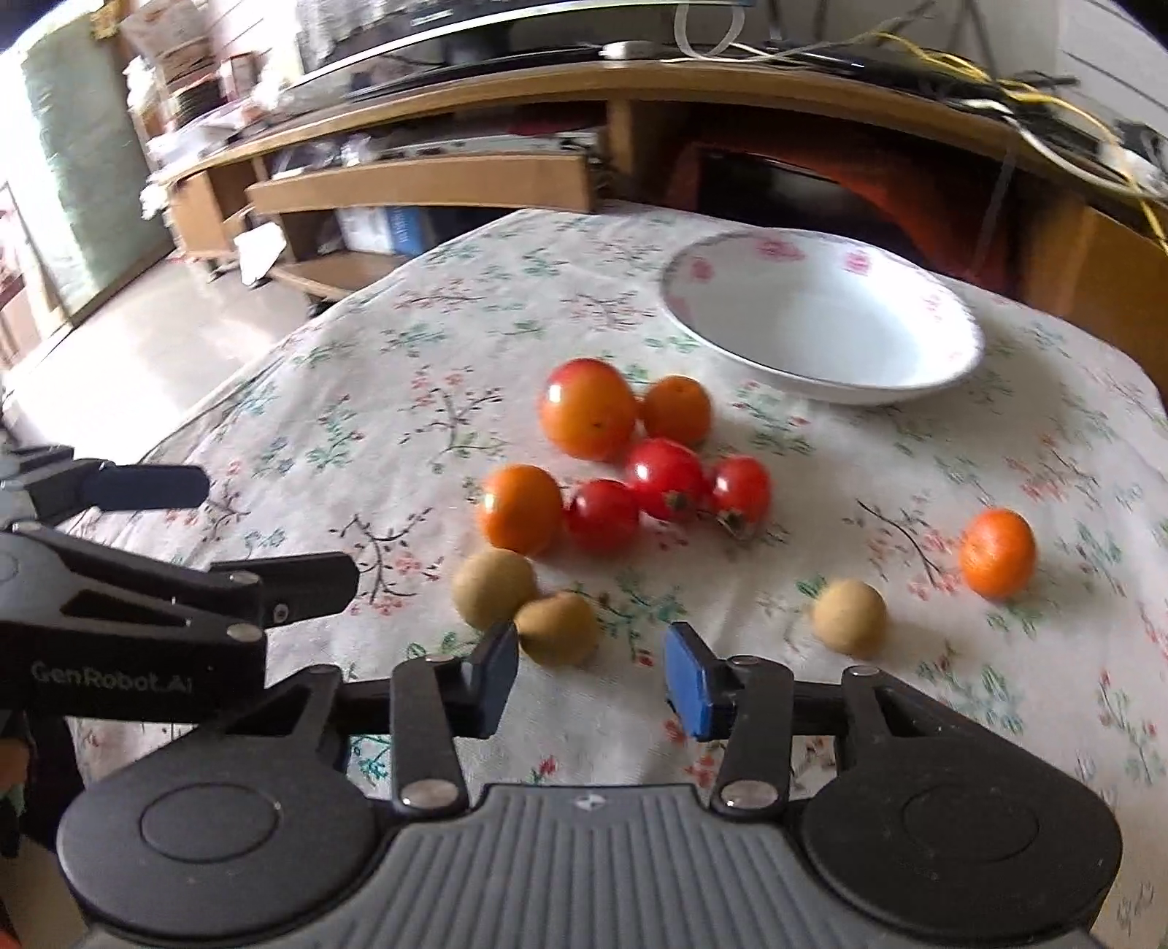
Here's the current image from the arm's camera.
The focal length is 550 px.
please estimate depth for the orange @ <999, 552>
15.7 centimeters
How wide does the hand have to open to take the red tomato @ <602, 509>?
2.7 centimeters
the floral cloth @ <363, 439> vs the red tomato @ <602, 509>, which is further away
The floral cloth
